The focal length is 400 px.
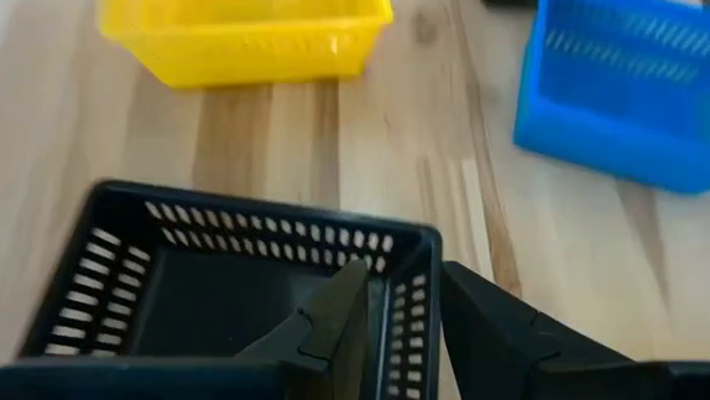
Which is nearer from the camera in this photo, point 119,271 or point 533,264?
point 119,271

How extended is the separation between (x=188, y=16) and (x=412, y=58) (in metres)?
0.164

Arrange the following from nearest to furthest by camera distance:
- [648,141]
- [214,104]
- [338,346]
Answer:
[338,346]
[648,141]
[214,104]

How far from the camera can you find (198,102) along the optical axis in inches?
10.58

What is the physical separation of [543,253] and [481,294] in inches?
7.33

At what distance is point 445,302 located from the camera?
95 mm

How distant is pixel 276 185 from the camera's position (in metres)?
0.249

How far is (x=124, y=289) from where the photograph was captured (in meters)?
0.201

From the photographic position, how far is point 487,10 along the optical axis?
1.061ft

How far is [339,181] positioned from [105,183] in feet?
0.405

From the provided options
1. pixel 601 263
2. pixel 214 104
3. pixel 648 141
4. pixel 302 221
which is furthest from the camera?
pixel 214 104

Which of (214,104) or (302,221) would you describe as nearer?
(302,221)

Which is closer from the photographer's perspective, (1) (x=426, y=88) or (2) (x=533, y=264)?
(2) (x=533, y=264)

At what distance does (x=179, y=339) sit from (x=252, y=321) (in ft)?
0.121

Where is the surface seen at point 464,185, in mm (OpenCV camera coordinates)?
(71, -10, 258)

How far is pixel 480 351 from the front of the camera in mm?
75

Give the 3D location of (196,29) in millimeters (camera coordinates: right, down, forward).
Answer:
(-84, -90, 216)

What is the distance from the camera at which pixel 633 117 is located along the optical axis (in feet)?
0.947

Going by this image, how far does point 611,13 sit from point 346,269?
0.951 feet

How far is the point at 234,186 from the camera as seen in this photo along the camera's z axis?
246 millimetres

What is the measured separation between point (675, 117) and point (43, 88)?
44.3 cm

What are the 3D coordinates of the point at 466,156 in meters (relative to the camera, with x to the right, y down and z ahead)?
(0.075, -0.029, 0.266)

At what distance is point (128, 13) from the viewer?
0.236 meters
